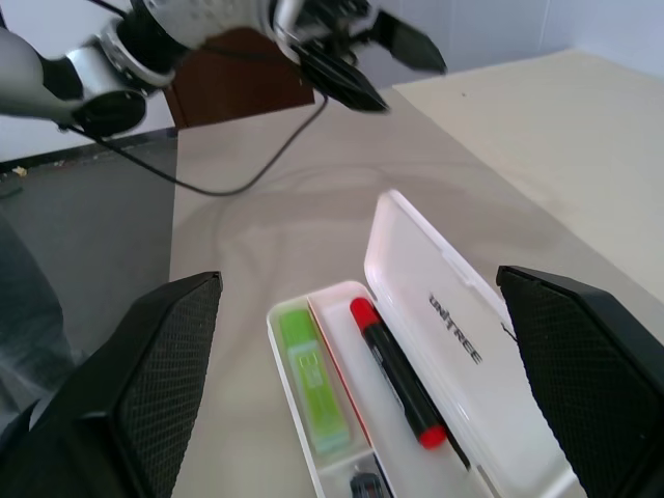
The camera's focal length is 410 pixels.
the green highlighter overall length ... 11 cm
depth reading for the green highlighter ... 26 cm
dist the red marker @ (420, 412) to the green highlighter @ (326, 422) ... 6 cm
